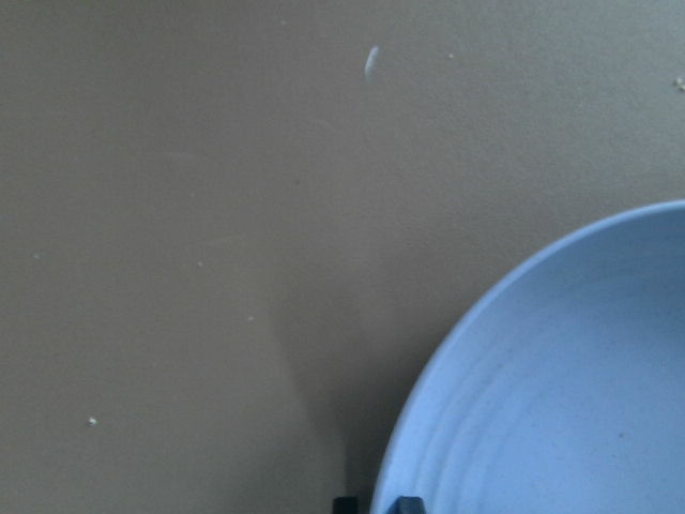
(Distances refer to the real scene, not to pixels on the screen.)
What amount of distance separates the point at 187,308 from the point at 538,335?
0.114m

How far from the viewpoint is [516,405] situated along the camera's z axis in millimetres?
165

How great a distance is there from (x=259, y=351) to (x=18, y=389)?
0.072 metres

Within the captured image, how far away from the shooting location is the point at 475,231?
167 mm

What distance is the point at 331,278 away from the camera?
161 mm

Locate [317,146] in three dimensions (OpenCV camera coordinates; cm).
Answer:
(-0.8, -3.6, 15.9)

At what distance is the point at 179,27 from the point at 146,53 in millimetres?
13

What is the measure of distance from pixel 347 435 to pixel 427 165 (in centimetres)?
9.2

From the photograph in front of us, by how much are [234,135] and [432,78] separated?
67mm

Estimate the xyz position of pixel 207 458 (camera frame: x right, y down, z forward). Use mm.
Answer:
(-43, 63, 156)

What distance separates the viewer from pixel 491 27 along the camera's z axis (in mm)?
166

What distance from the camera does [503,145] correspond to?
0.168 metres

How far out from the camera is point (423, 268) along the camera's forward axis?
0.165 metres

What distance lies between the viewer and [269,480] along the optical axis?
0.522 ft

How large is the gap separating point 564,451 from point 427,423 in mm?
49

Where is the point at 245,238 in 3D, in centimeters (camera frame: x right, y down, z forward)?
(-3.1, -0.7, 15.7)

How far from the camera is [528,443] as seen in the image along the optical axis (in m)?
0.166

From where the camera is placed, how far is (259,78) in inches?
6.15

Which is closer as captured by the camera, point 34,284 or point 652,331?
point 34,284
